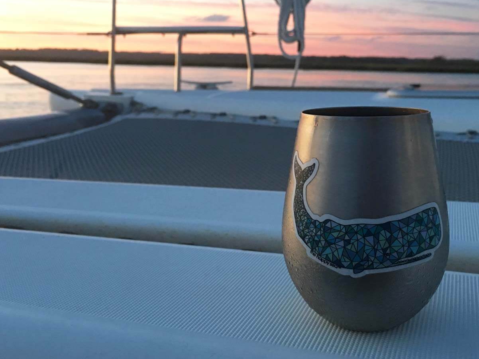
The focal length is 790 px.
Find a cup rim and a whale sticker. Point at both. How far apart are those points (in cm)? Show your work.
Cup rim: at (365, 112), depth: about 44.1 cm
Whale sticker: at (363, 234), depth: about 41.4 cm
Difference across the image: about 6.5 cm
Depth difference = 44.1 - 41.4 = 2.7 cm
Straight-line distance = sqrt(difference across the image^2 + depth difference^2) = sqrt(6.5^2 + 2.7^2) = 7.0 cm
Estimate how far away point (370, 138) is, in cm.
41.5
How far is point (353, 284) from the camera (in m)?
0.42
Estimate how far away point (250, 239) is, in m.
0.50
